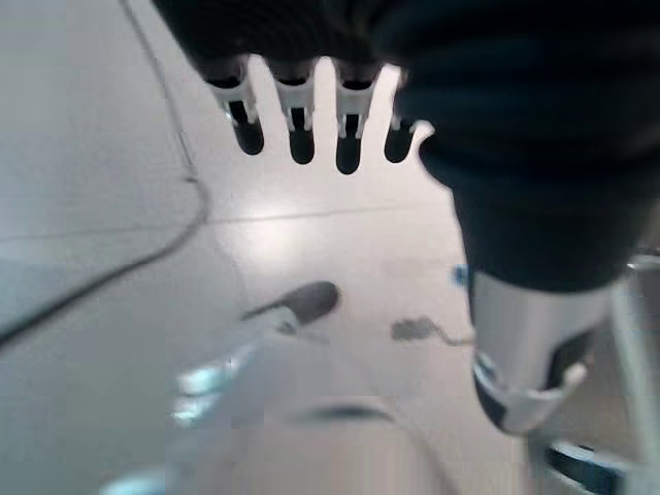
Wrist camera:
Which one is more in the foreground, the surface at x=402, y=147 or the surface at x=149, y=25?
In this photo, of the surface at x=402, y=147 and the surface at x=149, y=25, the one closer to the camera is the surface at x=402, y=147.
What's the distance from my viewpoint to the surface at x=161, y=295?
Looking through the camera, the surface at x=161, y=295 is about 587 mm away.
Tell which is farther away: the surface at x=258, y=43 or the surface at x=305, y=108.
Ranking the surface at x=258, y=43 and the surface at x=305, y=108 by depth, the farther comes out as the surface at x=305, y=108.
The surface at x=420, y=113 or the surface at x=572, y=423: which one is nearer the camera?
Depth-wise, of the surface at x=420, y=113 and the surface at x=572, y=423, the nearer is the surface at x=420, y=113.
